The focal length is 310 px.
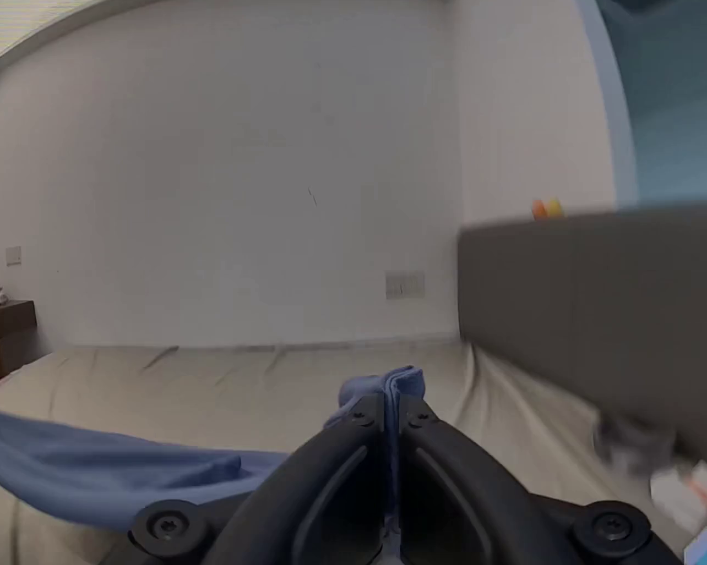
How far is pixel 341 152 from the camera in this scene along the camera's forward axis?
4.212ft

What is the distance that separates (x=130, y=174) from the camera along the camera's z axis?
3.828 feet

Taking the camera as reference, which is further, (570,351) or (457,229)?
(457,229)

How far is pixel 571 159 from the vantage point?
66.6cm

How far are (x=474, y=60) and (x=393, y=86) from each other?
0.40 meters

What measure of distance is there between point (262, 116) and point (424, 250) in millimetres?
944

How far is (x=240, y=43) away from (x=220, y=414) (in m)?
1.57

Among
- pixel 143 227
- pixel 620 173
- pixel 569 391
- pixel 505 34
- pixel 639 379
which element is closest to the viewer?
pixel 639 379

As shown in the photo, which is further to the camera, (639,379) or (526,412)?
(526,412)

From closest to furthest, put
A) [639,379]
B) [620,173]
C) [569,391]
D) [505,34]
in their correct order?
[639,379] → [620,173] → [569,391] → [505,34]

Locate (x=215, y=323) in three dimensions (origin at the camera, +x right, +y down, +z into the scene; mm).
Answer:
(-608, 179, 1291)

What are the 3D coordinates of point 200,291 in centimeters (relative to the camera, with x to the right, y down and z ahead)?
(-66.6, 4.4, 126.9)

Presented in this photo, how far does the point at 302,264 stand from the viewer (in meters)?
1.31

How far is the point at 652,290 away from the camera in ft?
1.33

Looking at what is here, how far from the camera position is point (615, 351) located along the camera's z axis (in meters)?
0.50

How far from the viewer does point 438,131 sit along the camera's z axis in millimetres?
1318

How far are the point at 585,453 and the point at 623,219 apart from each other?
0.48 m

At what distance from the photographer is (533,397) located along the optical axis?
0.68 meters

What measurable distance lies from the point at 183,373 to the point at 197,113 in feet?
3.61

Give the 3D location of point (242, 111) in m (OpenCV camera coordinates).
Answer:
(-0.513, -0.747, 1.213)

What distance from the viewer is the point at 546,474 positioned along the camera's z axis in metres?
0.41

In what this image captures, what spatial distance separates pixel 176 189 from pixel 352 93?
0.90 metres

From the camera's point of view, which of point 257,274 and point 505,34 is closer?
point 505,34
